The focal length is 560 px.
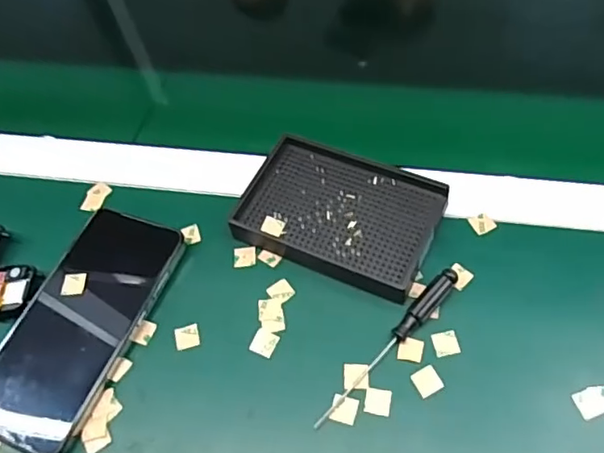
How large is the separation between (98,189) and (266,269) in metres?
0.160

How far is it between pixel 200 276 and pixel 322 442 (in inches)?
5.71

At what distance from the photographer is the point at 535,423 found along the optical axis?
326mm

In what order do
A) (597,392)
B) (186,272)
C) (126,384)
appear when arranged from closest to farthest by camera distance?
(597,392)
(126,384)
(186,272)

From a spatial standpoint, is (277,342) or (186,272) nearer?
(277,342)

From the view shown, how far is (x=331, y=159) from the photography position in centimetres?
43.1

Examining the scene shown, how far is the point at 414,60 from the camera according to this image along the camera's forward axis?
119.2 cm

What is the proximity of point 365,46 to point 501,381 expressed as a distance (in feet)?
3.203

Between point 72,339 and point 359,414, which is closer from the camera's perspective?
point 359,414

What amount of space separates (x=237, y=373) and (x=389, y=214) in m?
0.150

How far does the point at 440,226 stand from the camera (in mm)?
404

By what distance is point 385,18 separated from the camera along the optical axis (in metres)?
1.156

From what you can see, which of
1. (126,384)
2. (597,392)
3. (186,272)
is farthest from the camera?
(186,272)

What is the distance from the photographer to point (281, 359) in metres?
0.369

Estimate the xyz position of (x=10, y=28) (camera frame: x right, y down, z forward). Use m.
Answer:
(-0.967, -0.660, 1.930)

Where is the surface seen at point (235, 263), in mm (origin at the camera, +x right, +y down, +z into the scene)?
(-48, 27, 411)

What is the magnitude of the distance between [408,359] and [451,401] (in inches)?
1.44

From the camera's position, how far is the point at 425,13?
1135mm

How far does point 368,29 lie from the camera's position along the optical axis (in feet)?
3.853

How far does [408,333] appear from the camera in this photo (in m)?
0.359

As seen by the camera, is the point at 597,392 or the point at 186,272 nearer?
the point at 597,392

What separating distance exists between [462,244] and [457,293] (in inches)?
1.55

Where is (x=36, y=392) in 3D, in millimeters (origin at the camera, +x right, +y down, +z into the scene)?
(-166, 104, 370)
